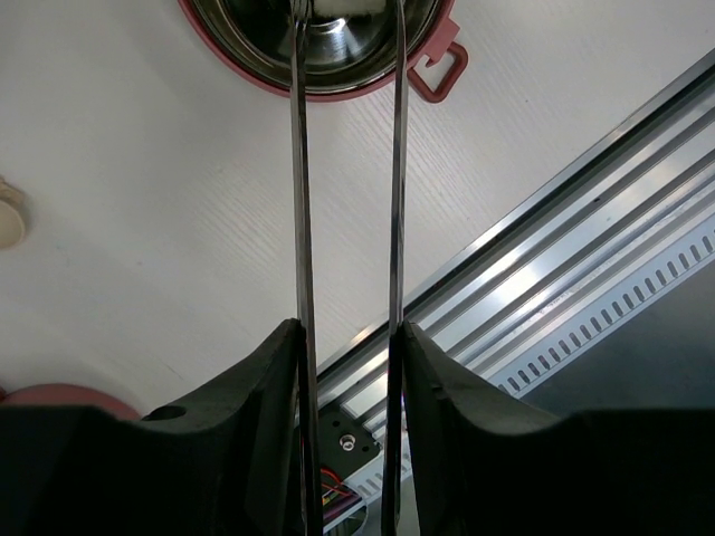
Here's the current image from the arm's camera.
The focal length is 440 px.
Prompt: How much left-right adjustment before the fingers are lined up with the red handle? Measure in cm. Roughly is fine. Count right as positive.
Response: +5

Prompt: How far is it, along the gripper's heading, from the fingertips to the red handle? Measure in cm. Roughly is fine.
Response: 20

